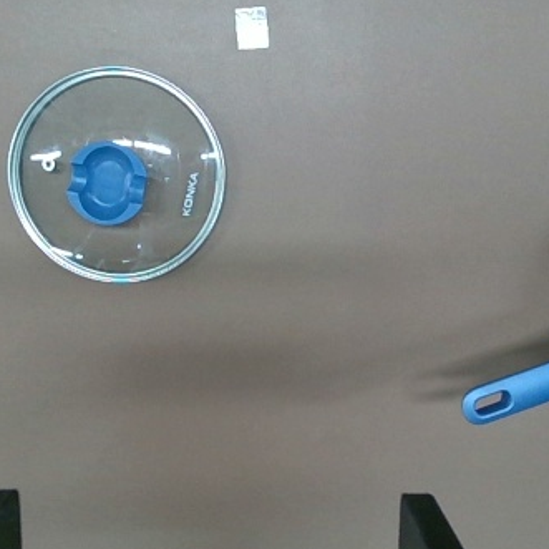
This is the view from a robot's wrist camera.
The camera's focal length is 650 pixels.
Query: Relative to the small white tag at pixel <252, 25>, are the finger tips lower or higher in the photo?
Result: Lower.
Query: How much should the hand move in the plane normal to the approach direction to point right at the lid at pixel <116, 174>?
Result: Left by 91 mm, up by 99 mm.
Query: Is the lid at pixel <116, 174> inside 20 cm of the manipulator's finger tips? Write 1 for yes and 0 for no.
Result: 0
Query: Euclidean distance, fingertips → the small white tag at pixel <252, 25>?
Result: Roughly 417 mm.
